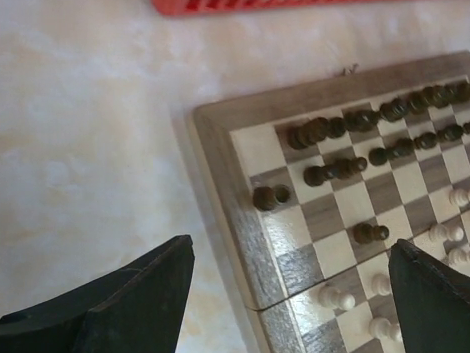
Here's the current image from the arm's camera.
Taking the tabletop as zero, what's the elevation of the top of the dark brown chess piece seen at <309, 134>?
~6.3 cm
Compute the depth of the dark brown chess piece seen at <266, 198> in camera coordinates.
~26.5 cm
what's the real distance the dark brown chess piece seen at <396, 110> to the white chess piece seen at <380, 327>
~16.1 cm
